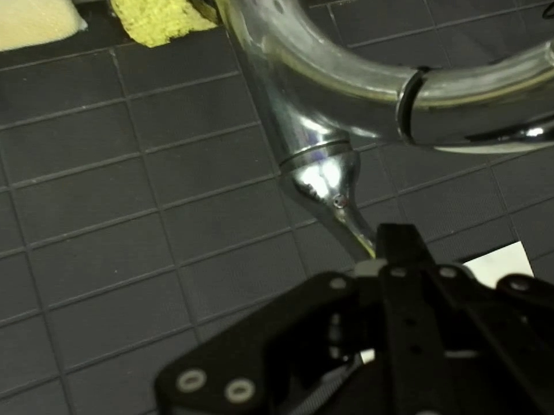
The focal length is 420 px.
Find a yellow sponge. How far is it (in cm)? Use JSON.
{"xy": [157, 21], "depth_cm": 29.5}
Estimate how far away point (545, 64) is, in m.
0.111
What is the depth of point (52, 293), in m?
0.314
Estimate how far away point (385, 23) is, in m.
0.405
